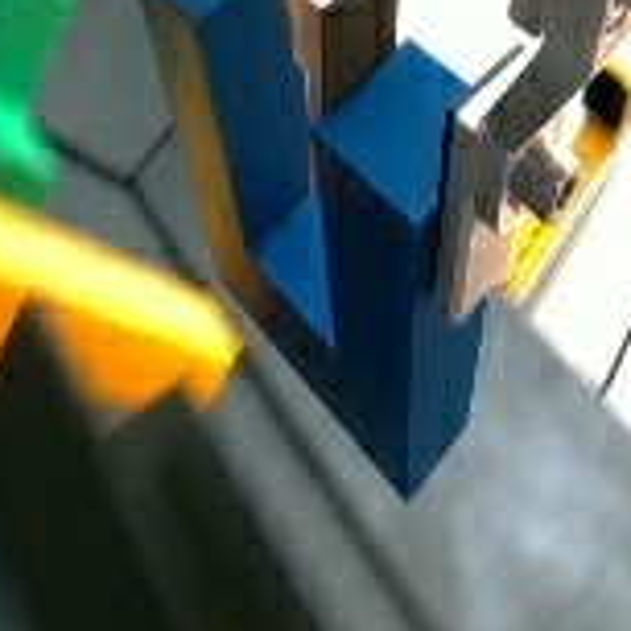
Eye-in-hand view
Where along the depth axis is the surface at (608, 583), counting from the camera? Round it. 15 in
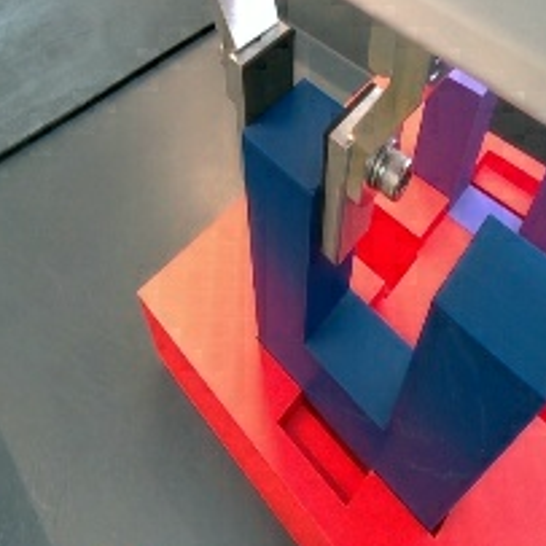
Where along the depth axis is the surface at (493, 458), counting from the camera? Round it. 5 in
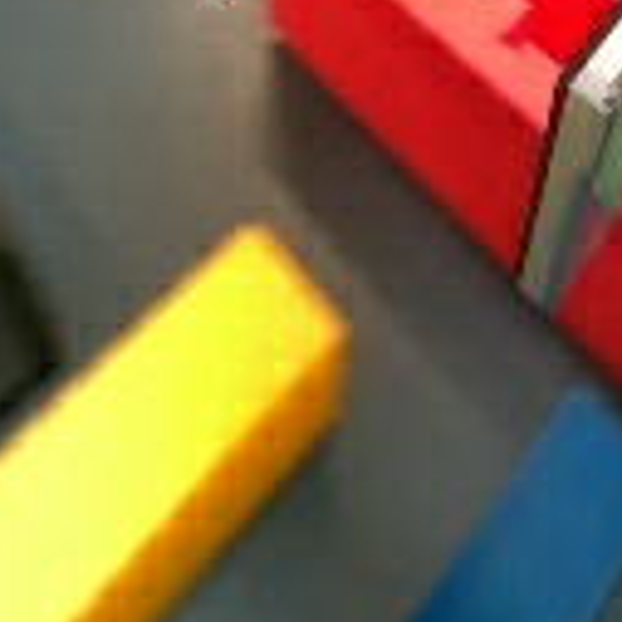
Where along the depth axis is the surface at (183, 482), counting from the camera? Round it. 7 in
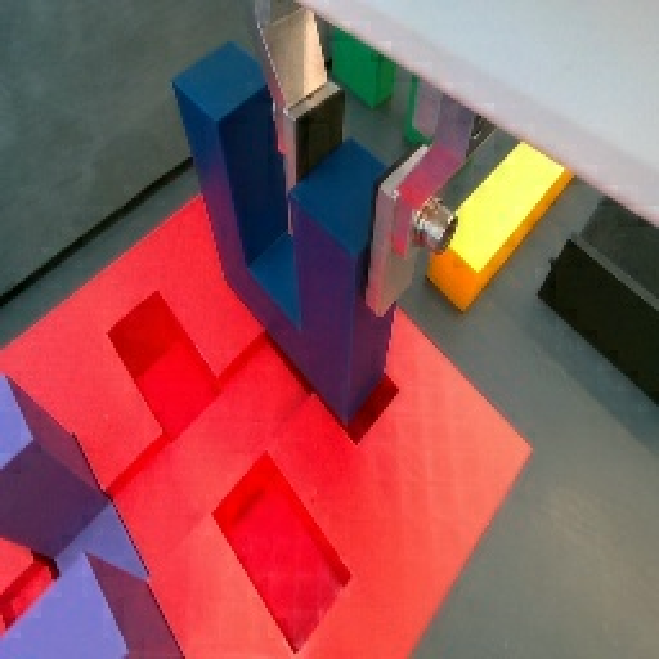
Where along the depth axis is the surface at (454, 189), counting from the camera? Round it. 14 in
